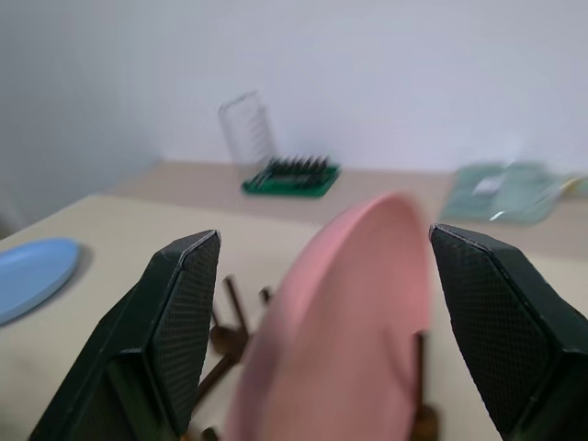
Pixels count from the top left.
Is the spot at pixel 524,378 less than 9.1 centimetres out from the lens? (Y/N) Y
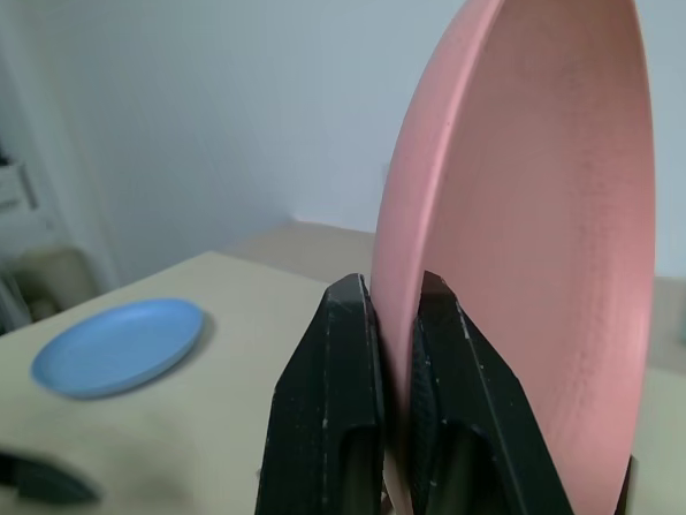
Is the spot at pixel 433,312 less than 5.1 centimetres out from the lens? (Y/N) N
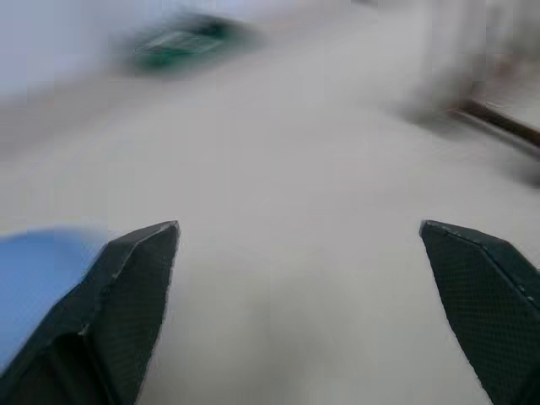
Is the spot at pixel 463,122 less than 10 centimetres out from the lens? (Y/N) N
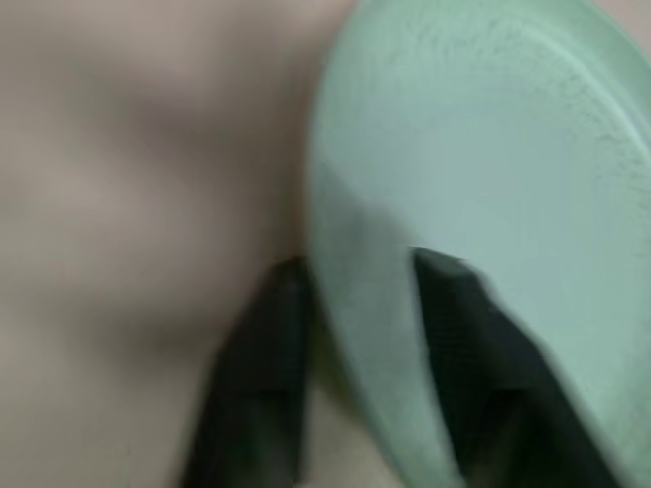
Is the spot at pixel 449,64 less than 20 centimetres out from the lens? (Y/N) Y
